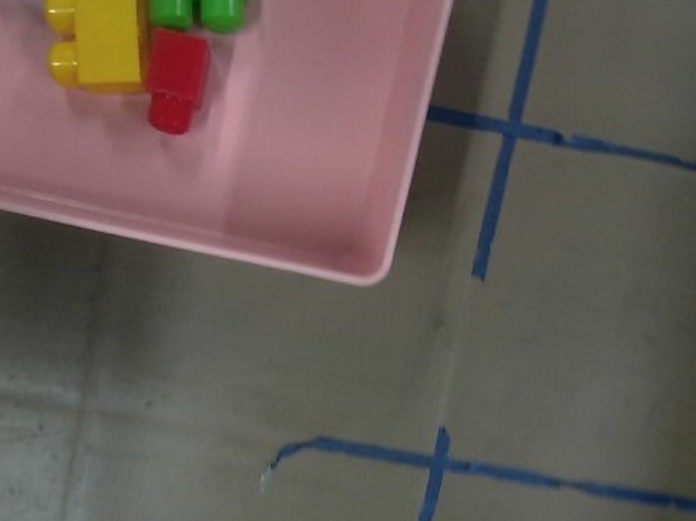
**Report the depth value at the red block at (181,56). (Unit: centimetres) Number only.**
40

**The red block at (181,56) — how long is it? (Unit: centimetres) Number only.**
6

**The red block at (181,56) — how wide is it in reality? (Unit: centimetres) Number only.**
3

